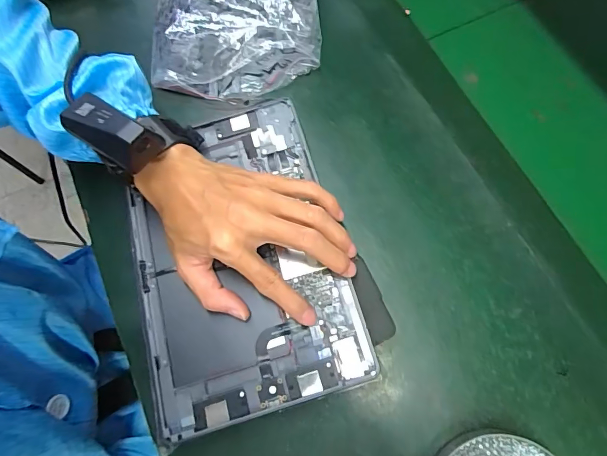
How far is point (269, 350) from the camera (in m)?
0.321
